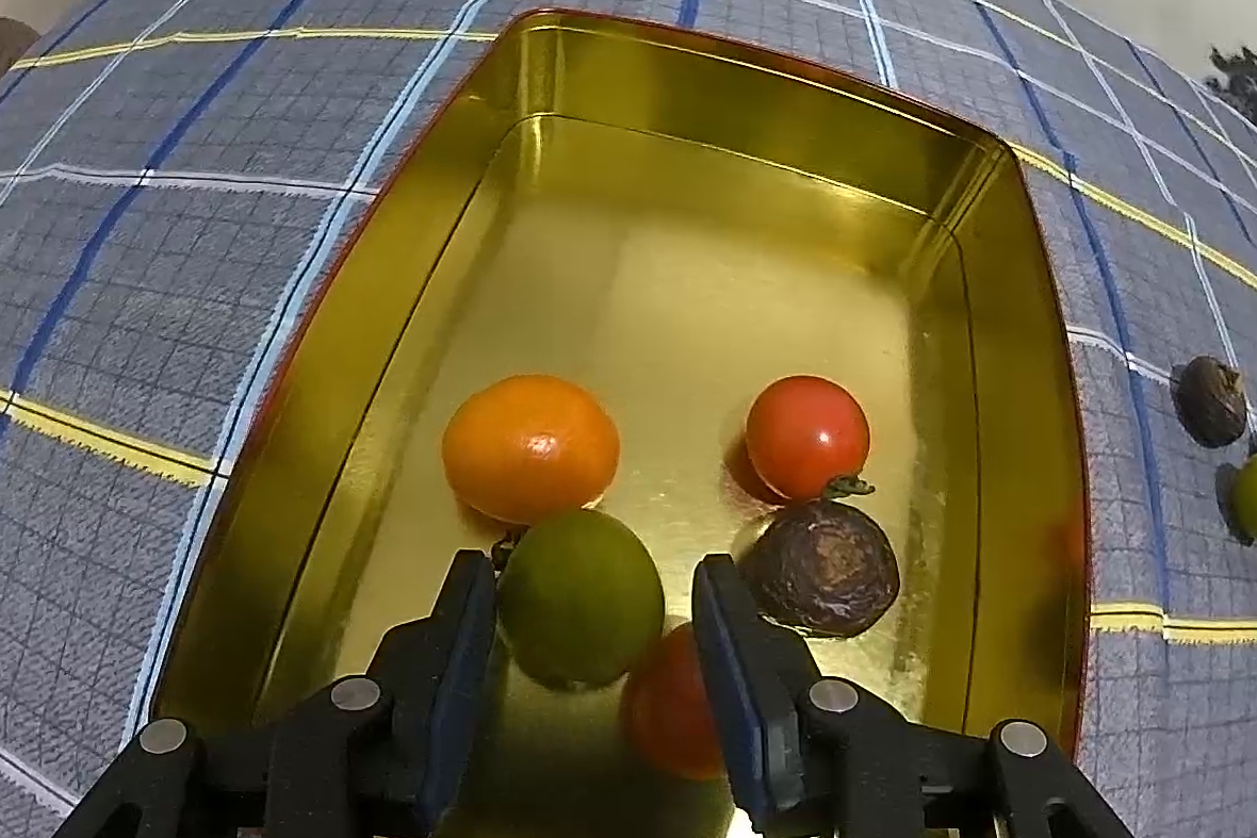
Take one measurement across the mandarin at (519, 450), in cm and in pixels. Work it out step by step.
Real span ≈ 3.9 cm
Endpoints: (445, 477), (611, 419)
Span in pixels = sqrt((611 - 445)^2 + (477 - 419)^2) = 176 px
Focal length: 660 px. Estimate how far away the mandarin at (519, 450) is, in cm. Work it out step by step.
Distance from the camera = focal length * real span / span in pixels = 660 * 3.9 / 176 = 14.6 cm
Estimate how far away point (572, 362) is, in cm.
18.2
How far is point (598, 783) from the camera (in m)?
0.131
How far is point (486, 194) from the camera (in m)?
0.207
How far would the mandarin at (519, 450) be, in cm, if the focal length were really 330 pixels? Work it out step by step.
Distance from the camera = focal length * real span / span in pixels = 330 * 3.9 / 176 = 7.3 cm
